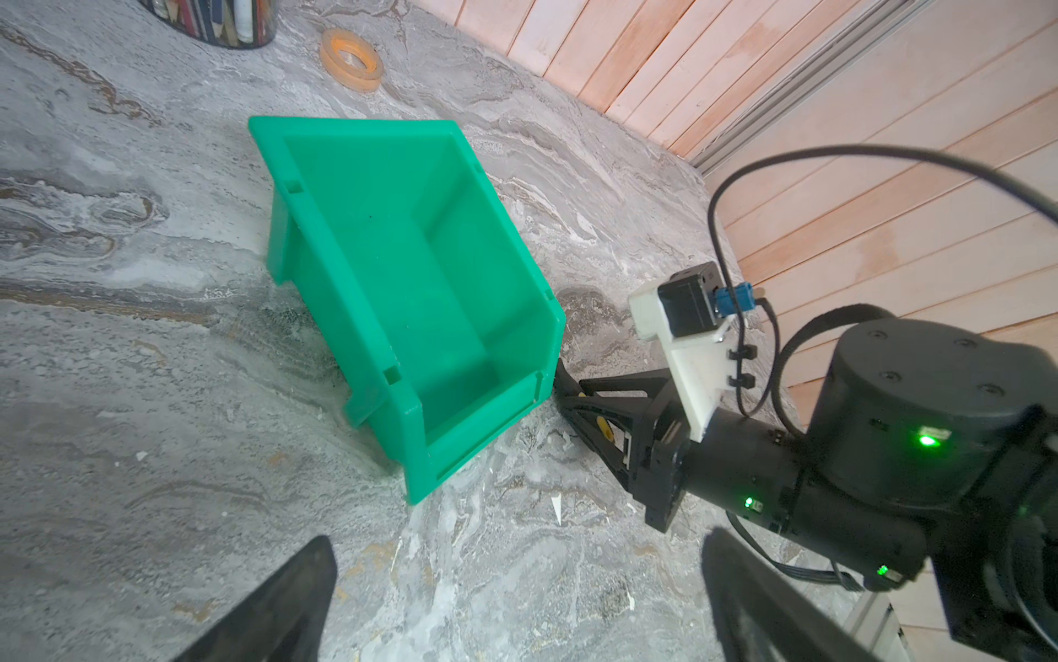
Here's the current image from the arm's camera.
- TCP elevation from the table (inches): 6
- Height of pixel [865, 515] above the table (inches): 7
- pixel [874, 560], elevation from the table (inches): 6
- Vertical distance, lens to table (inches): 9
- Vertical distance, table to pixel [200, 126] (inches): 0
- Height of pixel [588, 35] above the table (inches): 2
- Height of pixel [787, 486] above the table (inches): 5
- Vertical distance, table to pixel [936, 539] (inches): 7
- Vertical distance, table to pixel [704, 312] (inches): 6
